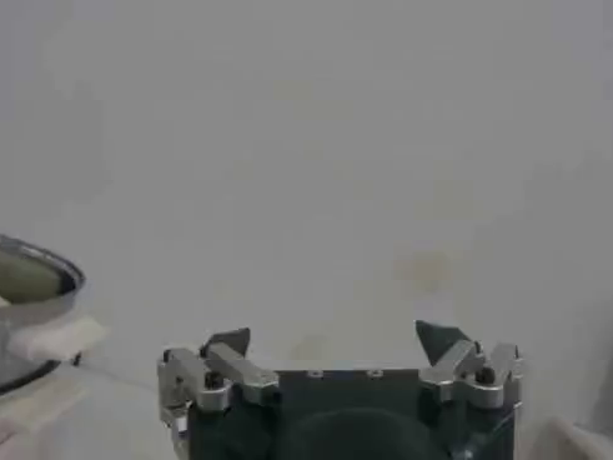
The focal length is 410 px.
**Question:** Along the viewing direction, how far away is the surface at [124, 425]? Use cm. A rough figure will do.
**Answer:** about 56 cm

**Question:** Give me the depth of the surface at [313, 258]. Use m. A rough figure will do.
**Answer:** about 0.67 m

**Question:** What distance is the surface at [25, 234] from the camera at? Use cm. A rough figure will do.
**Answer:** about 68 cm

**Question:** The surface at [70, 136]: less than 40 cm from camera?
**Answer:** no

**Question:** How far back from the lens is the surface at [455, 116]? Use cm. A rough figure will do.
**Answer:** about 66 cm

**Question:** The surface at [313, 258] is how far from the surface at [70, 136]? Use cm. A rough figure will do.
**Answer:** about 45 cm

